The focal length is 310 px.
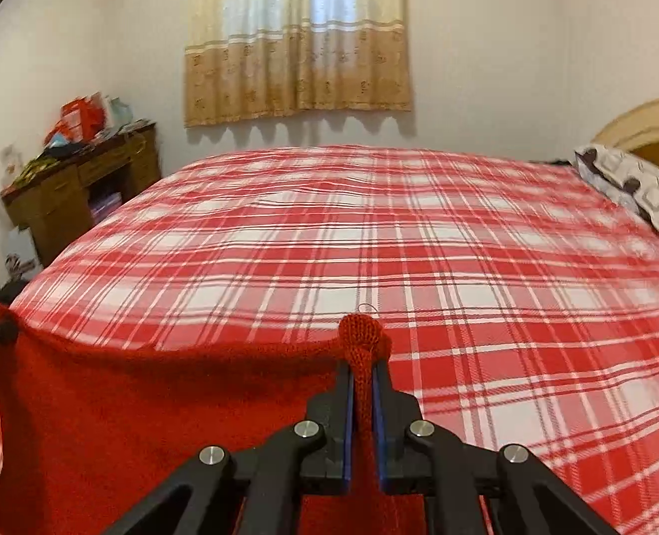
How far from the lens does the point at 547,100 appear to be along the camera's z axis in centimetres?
139.6

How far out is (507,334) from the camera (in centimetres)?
27.0

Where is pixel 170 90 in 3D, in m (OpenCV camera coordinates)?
(-1.165, -1.274, 1.716)

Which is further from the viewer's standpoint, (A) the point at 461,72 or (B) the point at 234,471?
(A) the point at 461,72

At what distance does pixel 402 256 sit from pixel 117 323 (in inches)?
15.32

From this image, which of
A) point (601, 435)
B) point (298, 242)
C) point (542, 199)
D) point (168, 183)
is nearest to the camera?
point (601, 435)

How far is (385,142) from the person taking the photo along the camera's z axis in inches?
70.96

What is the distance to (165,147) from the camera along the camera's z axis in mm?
1962

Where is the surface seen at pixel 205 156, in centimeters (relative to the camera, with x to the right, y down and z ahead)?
(-89.7, -79.7, 198.2)

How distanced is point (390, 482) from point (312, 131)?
2000 mm

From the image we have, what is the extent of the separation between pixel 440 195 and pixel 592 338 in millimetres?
434

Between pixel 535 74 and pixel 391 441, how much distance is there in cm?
220.0

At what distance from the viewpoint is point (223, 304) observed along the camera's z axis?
34.1 cm

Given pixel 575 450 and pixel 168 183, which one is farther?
pixel 168 183

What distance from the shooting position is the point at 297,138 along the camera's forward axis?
6.110 ft

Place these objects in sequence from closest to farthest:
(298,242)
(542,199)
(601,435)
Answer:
(601,435) → (298,242) → (542,199)

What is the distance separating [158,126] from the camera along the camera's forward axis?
1873 millimetres

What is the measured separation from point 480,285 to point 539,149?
193.4 cm

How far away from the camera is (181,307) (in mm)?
341

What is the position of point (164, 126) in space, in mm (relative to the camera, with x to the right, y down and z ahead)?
(-1243, -1057, 1867)

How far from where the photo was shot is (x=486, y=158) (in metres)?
0.963

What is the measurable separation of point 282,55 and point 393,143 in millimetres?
892

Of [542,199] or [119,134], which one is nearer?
[542,199]
